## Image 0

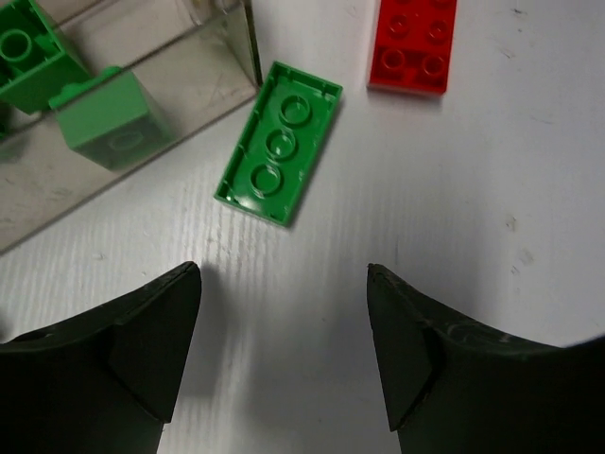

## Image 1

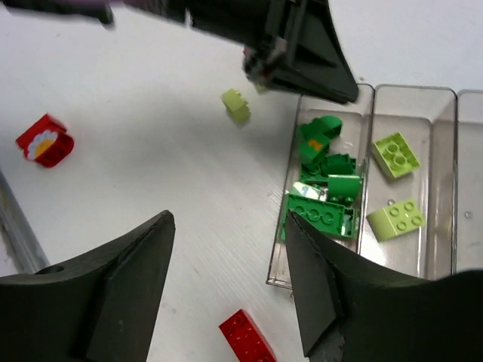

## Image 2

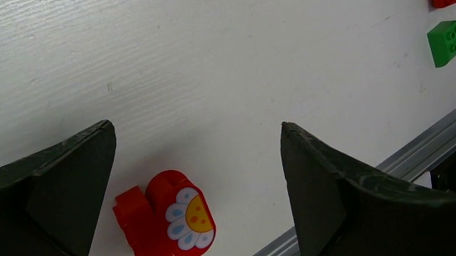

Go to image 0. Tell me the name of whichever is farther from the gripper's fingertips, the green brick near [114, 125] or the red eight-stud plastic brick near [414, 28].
The red eight-stud plastic brick.

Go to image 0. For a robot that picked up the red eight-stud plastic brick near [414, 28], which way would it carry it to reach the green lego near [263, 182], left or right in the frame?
Left.

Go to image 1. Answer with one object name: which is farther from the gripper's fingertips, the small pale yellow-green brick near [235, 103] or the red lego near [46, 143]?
The red lego.

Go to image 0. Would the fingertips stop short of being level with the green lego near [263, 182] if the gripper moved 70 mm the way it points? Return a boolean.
False

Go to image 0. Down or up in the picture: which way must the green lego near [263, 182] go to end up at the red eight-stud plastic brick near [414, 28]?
Up.

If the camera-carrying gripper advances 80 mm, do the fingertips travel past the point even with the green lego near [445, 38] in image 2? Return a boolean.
False

